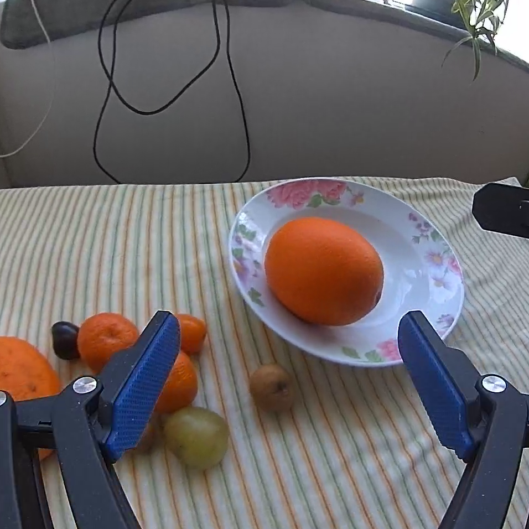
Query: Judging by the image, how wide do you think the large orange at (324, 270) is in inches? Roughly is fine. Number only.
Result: 3
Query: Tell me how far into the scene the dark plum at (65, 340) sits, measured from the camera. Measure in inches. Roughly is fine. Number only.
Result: 6
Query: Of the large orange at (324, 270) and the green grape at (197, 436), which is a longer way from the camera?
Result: large orange
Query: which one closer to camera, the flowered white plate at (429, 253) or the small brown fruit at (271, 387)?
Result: small brown fruit
